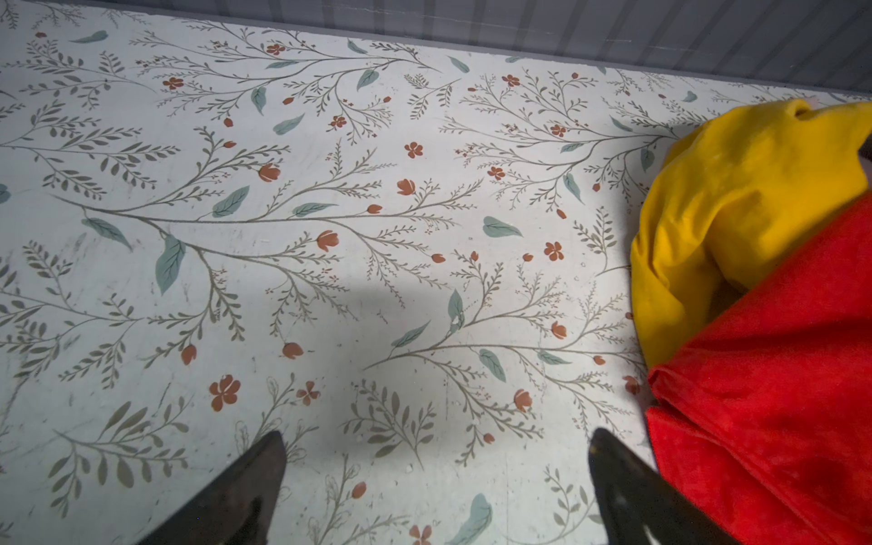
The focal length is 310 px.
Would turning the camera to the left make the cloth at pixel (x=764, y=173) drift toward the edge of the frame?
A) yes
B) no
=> A
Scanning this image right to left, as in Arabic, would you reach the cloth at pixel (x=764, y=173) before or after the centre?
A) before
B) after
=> A
